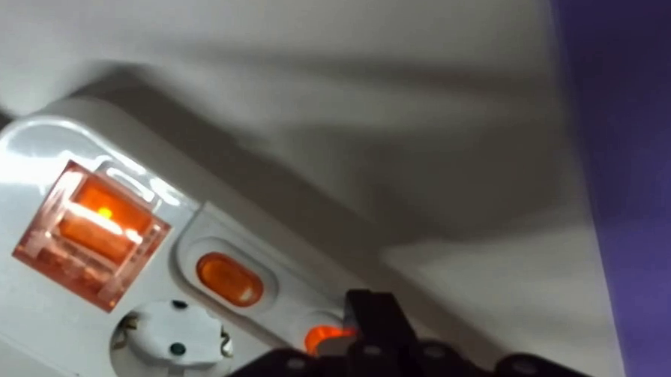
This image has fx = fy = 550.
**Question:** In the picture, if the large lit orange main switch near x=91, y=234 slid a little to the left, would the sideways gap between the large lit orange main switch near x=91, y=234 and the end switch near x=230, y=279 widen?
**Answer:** yes

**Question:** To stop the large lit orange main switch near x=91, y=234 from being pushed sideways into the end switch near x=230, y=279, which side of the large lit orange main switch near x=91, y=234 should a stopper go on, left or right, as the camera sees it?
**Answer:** right

